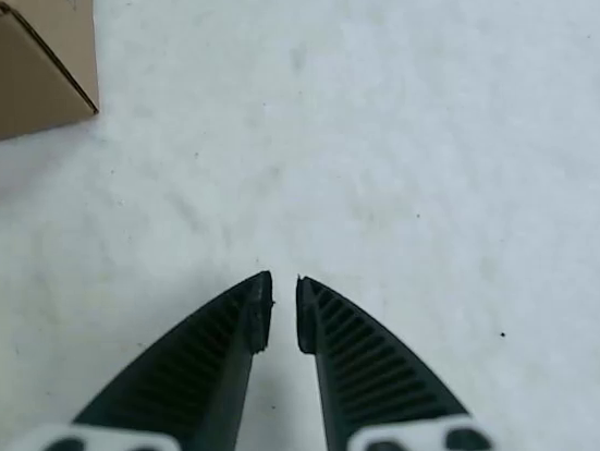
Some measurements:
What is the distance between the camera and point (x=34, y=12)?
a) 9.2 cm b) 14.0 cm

b) 14.0 cm

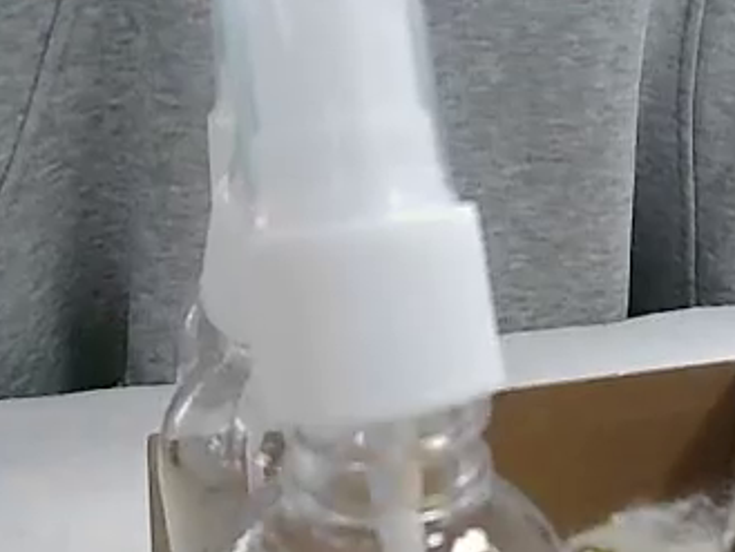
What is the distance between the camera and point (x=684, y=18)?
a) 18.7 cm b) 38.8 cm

b) 38.8 cm

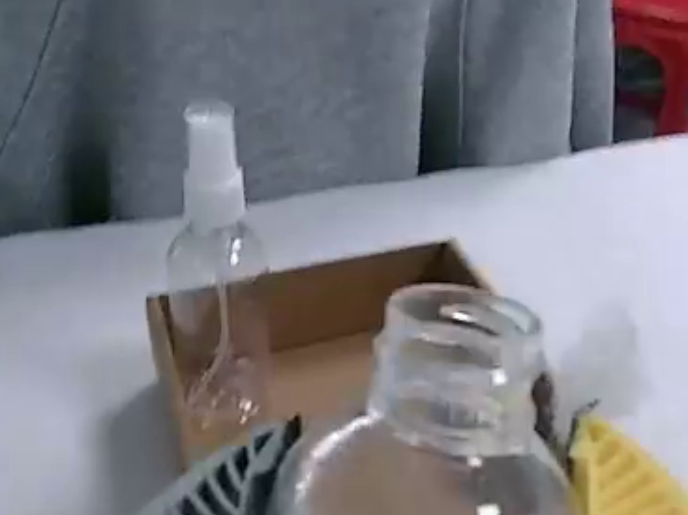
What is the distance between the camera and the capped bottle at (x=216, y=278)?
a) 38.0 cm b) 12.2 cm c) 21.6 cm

a) 38.0 cm

